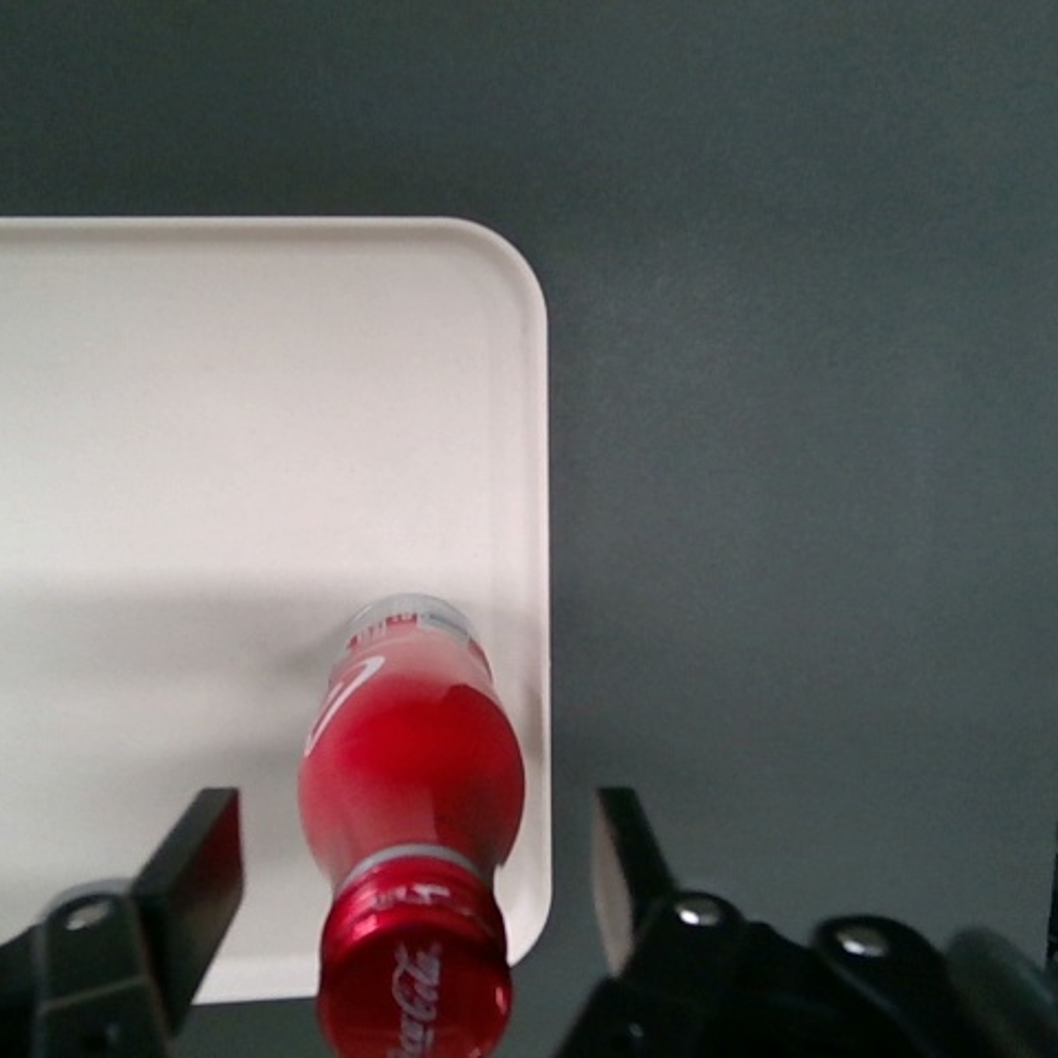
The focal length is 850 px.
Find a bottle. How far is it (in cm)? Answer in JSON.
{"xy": [411, 772], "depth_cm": 17.0}
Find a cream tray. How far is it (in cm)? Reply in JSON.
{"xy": [76, 441], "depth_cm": 28.3}
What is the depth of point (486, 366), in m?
0.29
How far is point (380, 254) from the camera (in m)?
0.29
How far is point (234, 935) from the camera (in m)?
0.30
